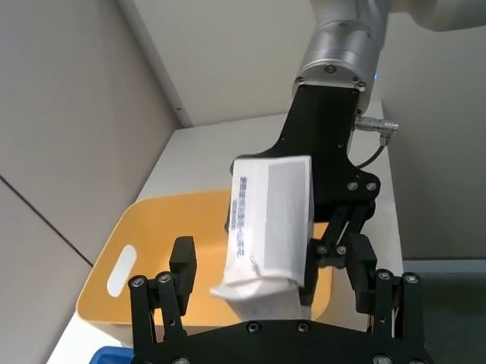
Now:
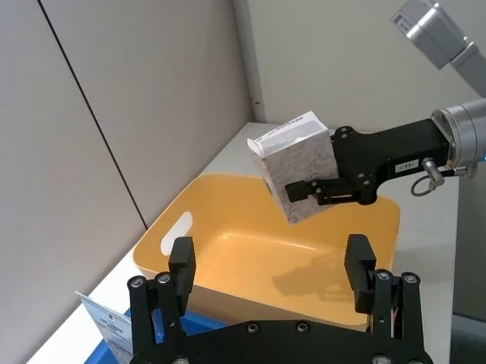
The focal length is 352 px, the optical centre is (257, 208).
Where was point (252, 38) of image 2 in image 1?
[155, 47]
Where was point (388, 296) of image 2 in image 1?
on the gripper
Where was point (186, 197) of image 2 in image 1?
[121, 232]
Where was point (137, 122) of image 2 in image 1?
[51, 166]
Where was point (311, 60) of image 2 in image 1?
[220, 56]
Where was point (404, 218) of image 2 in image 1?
hidden
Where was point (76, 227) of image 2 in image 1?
[13, 294]
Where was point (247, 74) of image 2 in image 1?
[161, 83]
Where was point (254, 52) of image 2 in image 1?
[161, 60]
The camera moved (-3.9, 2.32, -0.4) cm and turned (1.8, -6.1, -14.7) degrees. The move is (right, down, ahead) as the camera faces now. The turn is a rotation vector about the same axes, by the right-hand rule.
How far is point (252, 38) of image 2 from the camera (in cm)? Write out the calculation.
Same point in image 1: (155, 47)
Lens distortion: small
Corrected for the turn = (155, 47) rotated by (-1.8, 6.1, 14.7) degrees = (236, 48)
Shift in x = 236 - 252 = -16 px
Pixels from centre = 236 - 257 = -21 px
Depth = (focal length * move right - pixels from centre * move ahead) / shift = (352 * (-3.9) - (-21) * (-0.4)) / (-16) = (-1372.8 - 8.4) / (-16) = -1381.2 / (-16) = 86.3 cm
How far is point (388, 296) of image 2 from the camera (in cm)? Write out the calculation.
Same point in image 1: it moves with the camera, so can't triangulate
Depth by eye ~ 14.3 cm
